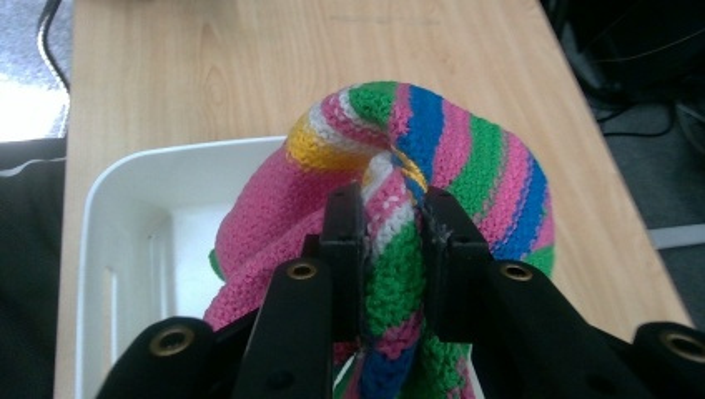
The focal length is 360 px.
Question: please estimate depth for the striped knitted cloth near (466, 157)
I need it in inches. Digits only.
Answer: 4.1

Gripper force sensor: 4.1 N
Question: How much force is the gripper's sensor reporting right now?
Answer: The gripper force sensor is reporting 4.1 N.

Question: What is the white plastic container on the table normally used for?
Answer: It is normally used for holding or storing things.

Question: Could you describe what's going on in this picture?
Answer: A black two-fingered gripper is pinching a colorful knitted item with pink, green, blue, white and yellow areas. Below it is a white plastic container on a light wooden table. Some cables and a dark floor area can be seen around the table's edges.

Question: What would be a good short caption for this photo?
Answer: Gripper holding a colorful striped knit

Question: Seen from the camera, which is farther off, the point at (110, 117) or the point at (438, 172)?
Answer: point at (110, 117)

